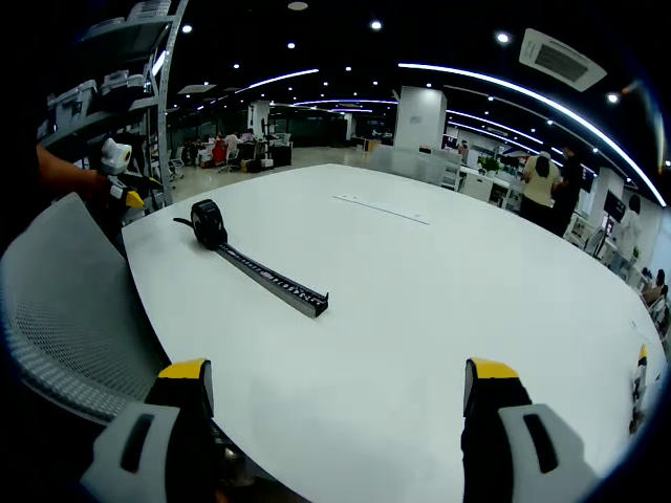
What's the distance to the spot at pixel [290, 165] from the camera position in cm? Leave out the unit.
488.6
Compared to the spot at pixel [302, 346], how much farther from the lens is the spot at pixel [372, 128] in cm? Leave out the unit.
557.7
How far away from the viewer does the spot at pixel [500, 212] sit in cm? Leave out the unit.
81.4
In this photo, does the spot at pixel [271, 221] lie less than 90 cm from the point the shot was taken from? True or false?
True
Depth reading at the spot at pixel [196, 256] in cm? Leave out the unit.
35.1
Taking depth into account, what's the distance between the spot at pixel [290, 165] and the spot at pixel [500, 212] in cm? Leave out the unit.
493.4
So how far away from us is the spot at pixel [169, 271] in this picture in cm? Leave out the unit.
30.3
